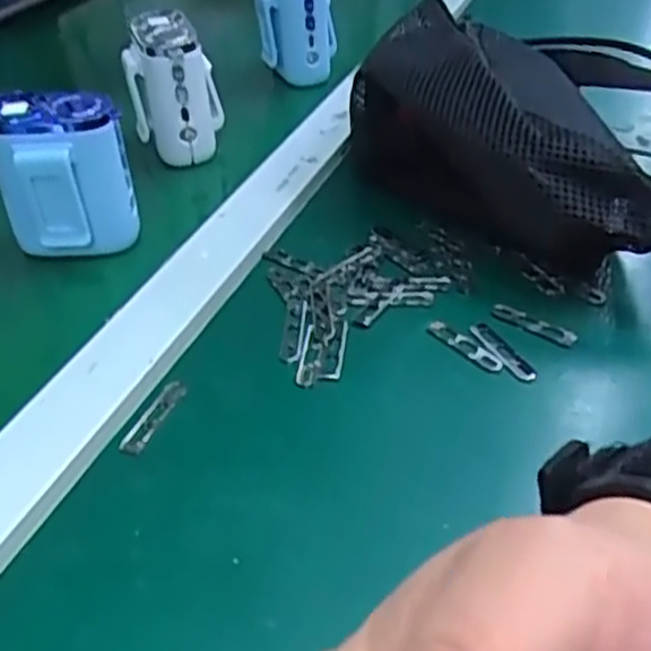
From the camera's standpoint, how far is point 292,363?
377 mm

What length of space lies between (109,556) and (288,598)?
68mm

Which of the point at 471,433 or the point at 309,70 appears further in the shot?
the point at 309,70

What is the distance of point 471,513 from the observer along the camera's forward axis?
30.3 cm

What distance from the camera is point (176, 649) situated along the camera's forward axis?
265 millimetres

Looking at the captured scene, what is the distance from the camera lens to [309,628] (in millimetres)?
271

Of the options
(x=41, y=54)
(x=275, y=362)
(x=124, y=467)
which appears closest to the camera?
(x=124, y=467)

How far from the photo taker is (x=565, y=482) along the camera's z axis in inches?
7.52

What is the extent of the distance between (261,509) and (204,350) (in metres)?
0.10

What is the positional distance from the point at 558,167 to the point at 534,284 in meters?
0.06

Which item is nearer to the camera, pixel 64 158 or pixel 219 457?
pixel 219 457

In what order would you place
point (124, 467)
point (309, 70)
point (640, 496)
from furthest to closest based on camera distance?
point (309, 70) > point (124, 467) > point (640, 496)

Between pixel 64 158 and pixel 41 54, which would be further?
pixel 41 54

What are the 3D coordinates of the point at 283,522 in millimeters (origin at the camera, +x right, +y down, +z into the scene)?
(-16, 74, 303)

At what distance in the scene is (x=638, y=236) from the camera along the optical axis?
37.5 centimetres

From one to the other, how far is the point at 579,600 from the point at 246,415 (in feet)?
0.82

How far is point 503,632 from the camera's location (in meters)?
0.11

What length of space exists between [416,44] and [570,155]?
5.37 inches

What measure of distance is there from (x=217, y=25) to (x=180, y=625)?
38.84 inches

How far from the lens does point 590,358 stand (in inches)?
14.66

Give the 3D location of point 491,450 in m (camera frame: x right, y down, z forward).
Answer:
(0.068, 0.051, 0.328)

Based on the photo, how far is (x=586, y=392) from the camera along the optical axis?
1.137 feet

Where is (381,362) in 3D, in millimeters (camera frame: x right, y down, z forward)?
(26, 17, 374)
